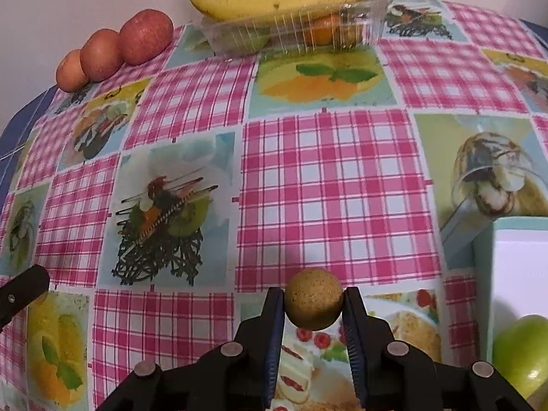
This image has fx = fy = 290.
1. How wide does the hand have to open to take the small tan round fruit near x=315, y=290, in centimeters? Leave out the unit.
2.2
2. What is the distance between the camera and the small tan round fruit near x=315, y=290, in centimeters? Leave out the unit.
10.4
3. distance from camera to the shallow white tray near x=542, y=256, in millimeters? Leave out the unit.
140
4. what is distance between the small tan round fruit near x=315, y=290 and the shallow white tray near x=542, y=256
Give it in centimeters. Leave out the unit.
15.5
